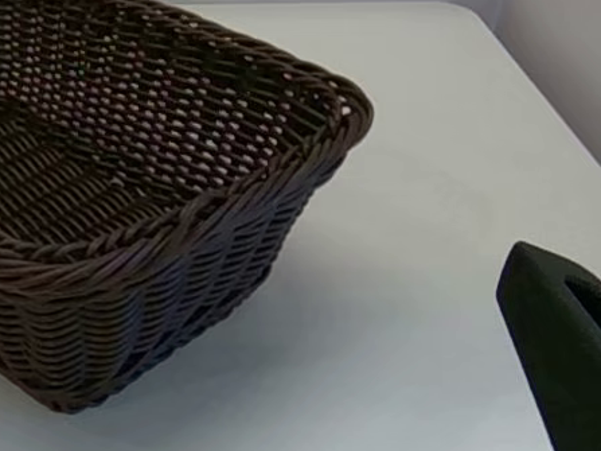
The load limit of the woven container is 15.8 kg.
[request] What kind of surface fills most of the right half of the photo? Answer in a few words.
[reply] A smooth, whitish tabletop
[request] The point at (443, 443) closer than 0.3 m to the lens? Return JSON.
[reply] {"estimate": false}
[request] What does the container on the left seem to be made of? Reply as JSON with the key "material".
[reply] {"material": "woven wicker or wicker-like plastic"}
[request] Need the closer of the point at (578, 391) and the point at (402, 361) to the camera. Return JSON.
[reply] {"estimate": "point at (578, 391)"}
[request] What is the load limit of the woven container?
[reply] The woven container's load limit is 15.8 kg.
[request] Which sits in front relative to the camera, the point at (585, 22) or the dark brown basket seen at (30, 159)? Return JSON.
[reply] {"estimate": "dark brown basket seen at (30, 159)"}
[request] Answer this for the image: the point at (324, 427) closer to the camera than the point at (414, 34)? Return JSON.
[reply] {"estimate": true}
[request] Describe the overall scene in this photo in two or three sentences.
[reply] An empty-looking woven container in dark brown sits at the left, partly cut off by the edge of the photo. The pale, smooth surface around it is otherwise mostly clear. A black piece that is probably part of the gripper juts in at the lower right.
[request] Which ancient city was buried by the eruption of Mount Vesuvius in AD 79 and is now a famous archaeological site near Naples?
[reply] The city was Pompeii.
